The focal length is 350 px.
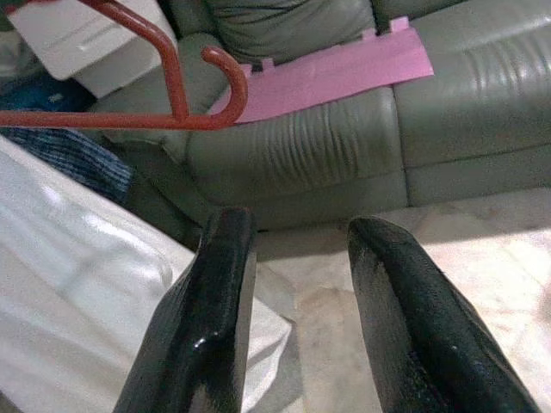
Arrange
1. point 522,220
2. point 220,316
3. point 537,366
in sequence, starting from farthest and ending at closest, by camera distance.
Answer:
point 522,220, point 537,366, point 220,316

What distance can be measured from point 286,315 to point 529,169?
2.327ft

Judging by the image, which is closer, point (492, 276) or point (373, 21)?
point (492, 276)

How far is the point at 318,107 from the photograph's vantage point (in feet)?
2.73

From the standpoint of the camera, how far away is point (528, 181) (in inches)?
34.62

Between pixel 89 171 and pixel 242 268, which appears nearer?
pixel 242 268

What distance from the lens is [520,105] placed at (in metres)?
0.71

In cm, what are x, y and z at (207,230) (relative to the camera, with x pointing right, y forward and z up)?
(-1.7, 8.3, -0.6)

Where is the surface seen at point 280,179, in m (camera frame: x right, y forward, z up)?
(0.005, 0.871, 0.063)

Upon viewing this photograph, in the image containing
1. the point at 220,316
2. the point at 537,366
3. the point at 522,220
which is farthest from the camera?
the point at 522,220

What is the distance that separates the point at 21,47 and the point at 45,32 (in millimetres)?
137

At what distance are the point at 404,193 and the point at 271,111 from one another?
0.42 meters

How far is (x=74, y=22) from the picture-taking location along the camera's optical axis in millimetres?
951

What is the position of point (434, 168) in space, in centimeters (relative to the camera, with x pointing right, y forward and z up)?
(38.7, 85.6, 9.0)

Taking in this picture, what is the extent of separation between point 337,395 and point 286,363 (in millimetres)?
139

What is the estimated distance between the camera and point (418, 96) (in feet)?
2.50

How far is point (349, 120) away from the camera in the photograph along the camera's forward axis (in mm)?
795

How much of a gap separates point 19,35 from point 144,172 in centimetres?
54.4

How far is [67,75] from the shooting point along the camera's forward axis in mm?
964

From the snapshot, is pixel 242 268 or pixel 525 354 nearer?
pixel 242 268

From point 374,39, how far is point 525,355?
2.987ft

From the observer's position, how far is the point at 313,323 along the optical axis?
884 millimetres

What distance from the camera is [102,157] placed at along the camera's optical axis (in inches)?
33.44
